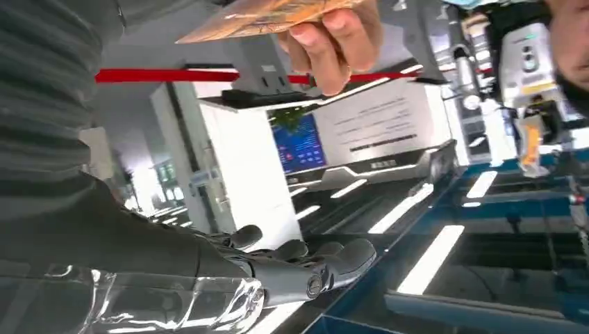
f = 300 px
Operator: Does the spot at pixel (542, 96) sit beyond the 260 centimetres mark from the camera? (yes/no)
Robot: no
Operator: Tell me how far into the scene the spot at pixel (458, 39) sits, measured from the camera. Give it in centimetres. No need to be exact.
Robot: about 179 centimetres
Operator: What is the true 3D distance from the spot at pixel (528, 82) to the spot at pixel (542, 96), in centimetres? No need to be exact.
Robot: about 12 centimetres
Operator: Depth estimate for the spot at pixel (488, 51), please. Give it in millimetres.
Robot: about 1707 millimetres
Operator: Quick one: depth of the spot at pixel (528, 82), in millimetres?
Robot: about 1605 millimetres
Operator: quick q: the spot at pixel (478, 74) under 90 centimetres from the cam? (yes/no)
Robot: no
